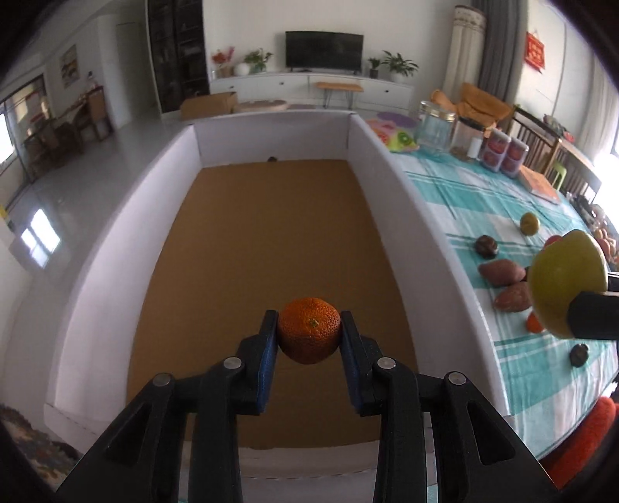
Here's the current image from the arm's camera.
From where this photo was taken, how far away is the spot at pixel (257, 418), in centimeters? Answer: approx. 16.4cm
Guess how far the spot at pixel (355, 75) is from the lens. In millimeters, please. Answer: approx. 2134mm
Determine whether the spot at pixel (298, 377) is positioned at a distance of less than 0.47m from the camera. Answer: yes
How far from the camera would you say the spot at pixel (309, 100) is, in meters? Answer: approx. 2.300m
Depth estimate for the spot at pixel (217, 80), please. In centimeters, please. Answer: approx. 211.2cm
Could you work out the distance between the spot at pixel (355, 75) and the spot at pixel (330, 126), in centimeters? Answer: approx. 260.7cm
